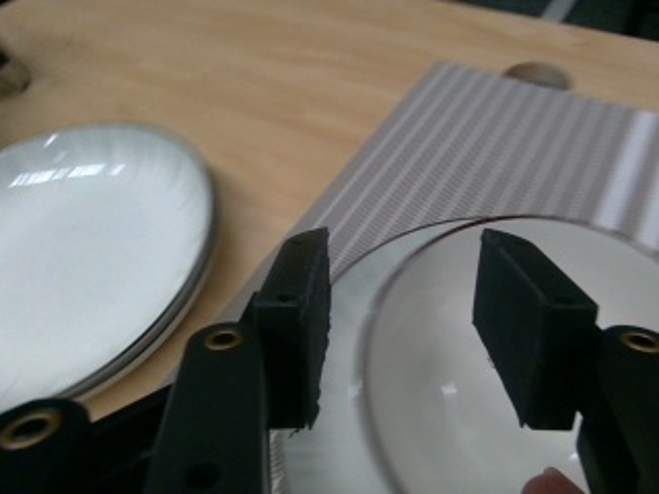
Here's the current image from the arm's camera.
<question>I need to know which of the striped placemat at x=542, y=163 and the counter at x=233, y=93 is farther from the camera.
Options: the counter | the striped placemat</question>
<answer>the counter</answer>
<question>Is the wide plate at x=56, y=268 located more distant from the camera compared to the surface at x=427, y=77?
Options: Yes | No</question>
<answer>No</answer>
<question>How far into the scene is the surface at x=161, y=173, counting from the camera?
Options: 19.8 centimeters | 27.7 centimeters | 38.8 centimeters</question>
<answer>27.7 centimeters</answer>
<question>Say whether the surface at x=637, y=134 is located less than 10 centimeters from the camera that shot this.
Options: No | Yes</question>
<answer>No</answer>
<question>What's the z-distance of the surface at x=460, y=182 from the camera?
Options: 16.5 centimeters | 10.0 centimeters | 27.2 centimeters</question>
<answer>27.2 centimeters</answer>
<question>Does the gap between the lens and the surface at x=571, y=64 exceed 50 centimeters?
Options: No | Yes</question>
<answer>No</answer>
